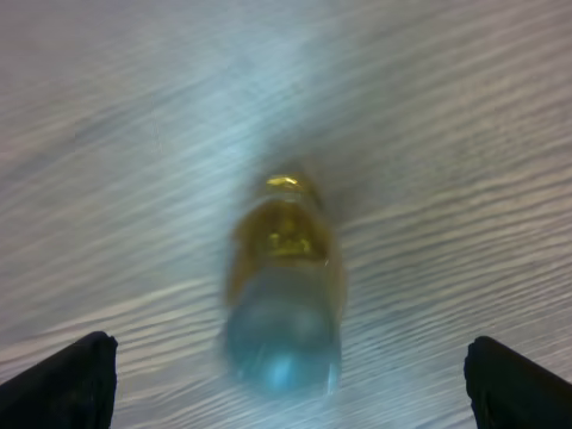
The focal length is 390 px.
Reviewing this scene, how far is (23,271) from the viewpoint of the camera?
26.5cm

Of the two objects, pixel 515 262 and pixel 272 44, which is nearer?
pixel 272 44

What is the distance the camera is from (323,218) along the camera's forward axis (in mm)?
255

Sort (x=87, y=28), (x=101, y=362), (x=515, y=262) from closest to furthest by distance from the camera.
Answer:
(x=101, y=362) → (x=87, y=28) → (x=515, y=262)

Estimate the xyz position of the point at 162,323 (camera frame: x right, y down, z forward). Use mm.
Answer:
(-85, 76, 272)

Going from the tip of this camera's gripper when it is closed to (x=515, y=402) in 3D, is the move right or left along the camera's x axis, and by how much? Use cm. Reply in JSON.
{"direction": "right", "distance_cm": 4.1}

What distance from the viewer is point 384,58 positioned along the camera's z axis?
0.237m

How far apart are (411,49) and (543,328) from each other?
0.216 m

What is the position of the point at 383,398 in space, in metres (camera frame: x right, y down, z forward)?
(0.072, 0.135, 0.281)

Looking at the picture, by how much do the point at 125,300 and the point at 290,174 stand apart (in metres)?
0.142

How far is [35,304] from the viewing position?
0.886 feet

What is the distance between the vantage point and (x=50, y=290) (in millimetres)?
268

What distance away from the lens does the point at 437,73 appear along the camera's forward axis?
23.8 cm

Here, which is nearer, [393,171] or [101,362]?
[101,362]

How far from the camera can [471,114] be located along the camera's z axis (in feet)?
0.796

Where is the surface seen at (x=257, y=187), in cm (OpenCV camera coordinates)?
(-1.8, -1.8, 25.3)

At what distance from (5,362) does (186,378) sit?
12.7 cm

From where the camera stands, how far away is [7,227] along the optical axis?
26.0cm

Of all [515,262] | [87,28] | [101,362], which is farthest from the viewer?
[515,262]

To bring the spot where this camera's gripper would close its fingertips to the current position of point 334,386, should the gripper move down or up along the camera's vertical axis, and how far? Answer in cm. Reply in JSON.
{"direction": "down", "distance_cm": 9.0}

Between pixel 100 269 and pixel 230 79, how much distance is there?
0.153 m

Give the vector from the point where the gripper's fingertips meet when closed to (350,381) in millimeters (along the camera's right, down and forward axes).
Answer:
(44, 87, 183)

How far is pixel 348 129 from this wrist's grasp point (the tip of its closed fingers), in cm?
17.9

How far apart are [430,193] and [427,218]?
0.056 ft

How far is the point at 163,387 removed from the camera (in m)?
0.281

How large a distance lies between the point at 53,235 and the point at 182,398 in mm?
145

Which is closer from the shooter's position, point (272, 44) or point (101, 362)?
point (101, 362)
